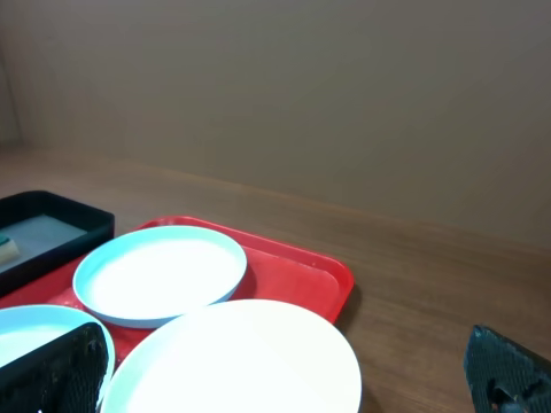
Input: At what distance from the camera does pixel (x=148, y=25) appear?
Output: 26.9 inches
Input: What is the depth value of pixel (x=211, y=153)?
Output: 28.6 inches
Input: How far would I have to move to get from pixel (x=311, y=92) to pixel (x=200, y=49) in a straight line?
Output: 8.7 inches
